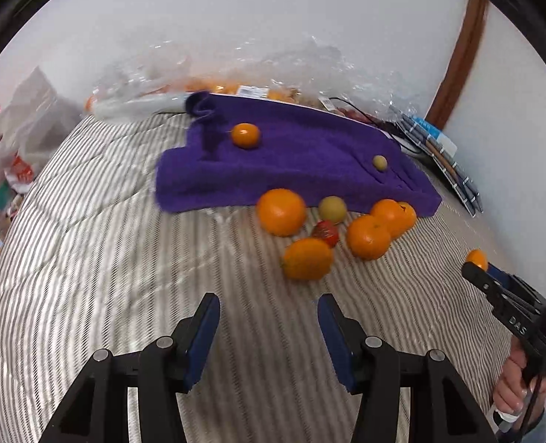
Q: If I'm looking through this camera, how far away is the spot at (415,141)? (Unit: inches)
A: 16.8 inches
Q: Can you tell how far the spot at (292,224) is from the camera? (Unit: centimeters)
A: 17.5 centimeters
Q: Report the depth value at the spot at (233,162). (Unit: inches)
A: 9.5 inches
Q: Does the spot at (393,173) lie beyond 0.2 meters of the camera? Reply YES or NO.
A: YES
